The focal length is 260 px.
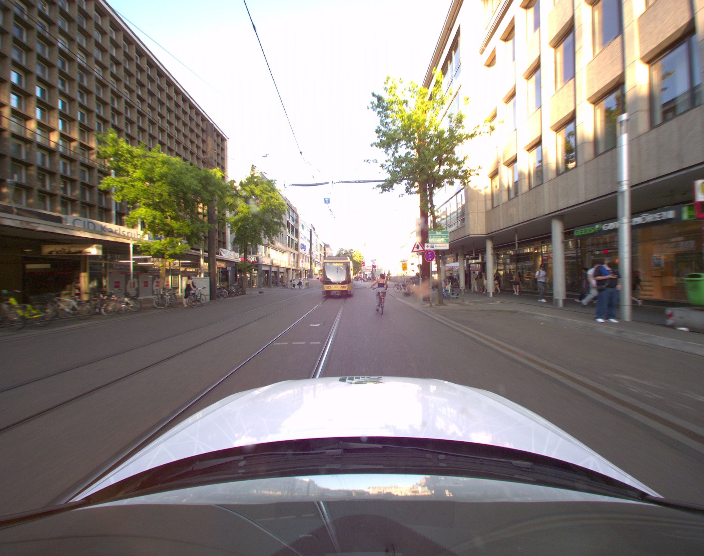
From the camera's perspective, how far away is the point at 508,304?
12.5m

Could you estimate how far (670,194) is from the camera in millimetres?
8434

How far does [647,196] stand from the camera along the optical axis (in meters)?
8.59

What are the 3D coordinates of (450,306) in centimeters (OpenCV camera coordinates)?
(458, 148, 1293)

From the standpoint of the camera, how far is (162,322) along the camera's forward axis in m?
9.75

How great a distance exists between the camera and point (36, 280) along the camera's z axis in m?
14.5

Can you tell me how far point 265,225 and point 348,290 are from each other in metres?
10.2

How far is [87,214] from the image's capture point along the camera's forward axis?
14.7 m

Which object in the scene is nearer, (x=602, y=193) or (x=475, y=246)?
(x=602, y=193)

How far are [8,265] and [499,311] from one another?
25203mm

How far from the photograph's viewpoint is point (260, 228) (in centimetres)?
2250

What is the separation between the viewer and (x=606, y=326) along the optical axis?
6681mm

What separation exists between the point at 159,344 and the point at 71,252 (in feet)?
35.5

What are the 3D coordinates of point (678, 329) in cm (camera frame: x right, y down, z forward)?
(773, 125, 633)

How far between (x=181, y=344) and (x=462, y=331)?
24.1 feet

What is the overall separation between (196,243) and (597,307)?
19.3 m

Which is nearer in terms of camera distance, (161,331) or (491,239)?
(161,331)

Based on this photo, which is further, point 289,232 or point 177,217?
point 289,232

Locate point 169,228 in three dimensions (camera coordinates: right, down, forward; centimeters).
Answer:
(-1000, -254, 1406)

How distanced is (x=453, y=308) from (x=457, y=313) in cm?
107

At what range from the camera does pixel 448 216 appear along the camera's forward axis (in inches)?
828

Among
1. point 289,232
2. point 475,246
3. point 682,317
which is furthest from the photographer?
point 289,232

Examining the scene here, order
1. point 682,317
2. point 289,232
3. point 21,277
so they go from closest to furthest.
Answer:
point 682,317 → point 21,277 → point 289,232
